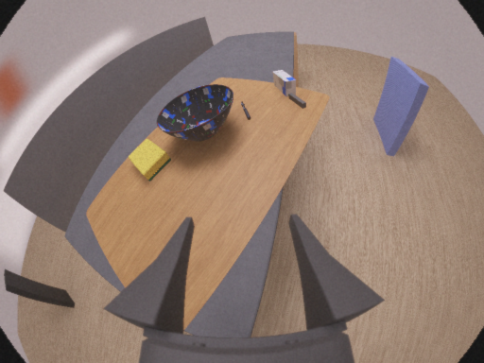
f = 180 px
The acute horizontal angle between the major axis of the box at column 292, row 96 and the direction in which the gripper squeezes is 67°.
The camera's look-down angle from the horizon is 55°.
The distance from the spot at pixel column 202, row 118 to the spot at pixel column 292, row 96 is 23.1 cm.
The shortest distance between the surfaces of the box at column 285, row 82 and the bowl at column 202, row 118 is 14.4 cm.
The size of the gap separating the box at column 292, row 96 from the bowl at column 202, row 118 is 15.4 cm.
